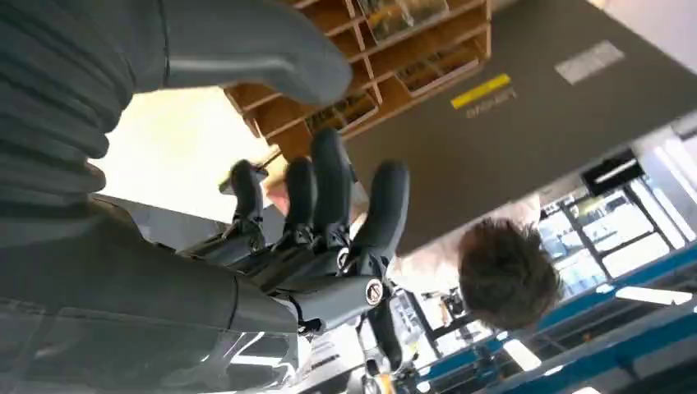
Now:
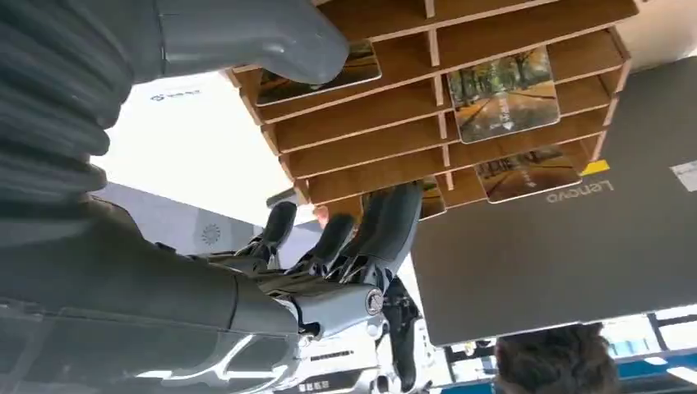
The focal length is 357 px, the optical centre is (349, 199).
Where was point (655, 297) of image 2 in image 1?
[563, 167]
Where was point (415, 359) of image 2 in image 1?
[398, 339]
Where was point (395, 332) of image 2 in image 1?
[376, 313]
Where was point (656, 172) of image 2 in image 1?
[546, 73]
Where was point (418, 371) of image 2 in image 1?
[403, 348]
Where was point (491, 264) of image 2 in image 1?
[433, 178]
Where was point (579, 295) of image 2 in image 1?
[508, 182]
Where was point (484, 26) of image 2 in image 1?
out of view
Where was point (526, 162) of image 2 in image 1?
[435, 61]
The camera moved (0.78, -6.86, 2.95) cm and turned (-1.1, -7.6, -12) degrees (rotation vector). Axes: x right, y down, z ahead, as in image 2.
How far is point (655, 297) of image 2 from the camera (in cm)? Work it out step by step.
In image 1: (563, 167)
Lens distortion: small
With the camera's turn undone = (563, 167) rotated by (1.1, 7.6, 12) degrees = (636, 212)
Parallax in y = 212 - 297 = -85 px
Pixels from centre = 212 - 199 = 13 px
Depth = (focal length * move down - pixels from centre * move ahead) / parallax = (357 * (-6.86) - 13 * 2.95) / (-85) = (-2449.02 - 38.35) / (-85) = -2487.37 / (-85) = 29.3 cm
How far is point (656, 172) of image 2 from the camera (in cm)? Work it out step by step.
In image 1: (546, 73)
Lens distortion: small
With the camera's turn undone = (546, 73) rotated by (1.1, 7.6, 12) degrees = (640, 107)
Parallax in y = 107 - 172 = -65 px
Pixels from centre = 107 - 199 = -92 px
Depth = (focal length * move down - pixels from centre * move ahead) / parallax = (357 * (-6.86) - (-92) * 2.95) / (-65) = (-2449.02 - (-271.4)) / (-65) = -2177.62 / (-65) = 33.5 cm
